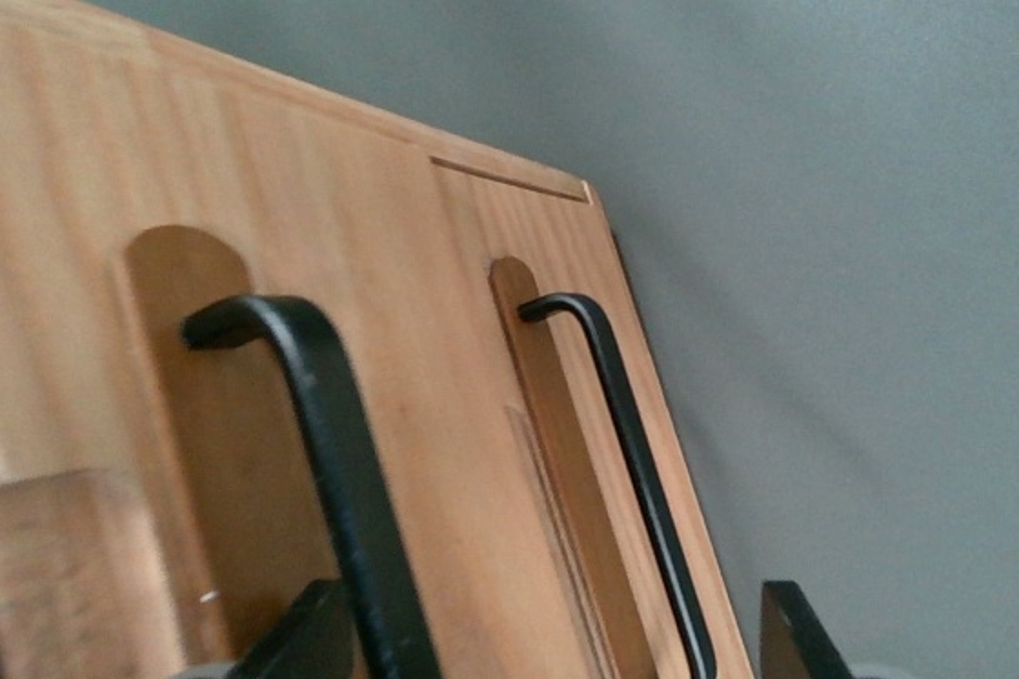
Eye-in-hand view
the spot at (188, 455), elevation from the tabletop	282 mm.
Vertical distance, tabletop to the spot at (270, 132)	233 mm.
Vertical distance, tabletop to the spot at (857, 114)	0 mm.
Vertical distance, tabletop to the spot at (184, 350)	276 mm.
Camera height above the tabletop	371 mm.
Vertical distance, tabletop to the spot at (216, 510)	279 mm.
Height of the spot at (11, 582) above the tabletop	313 mm.
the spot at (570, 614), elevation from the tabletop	166 mm.
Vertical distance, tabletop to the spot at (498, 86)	0 mm.
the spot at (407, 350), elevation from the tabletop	206 mm.
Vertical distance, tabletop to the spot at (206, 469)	279 mm.
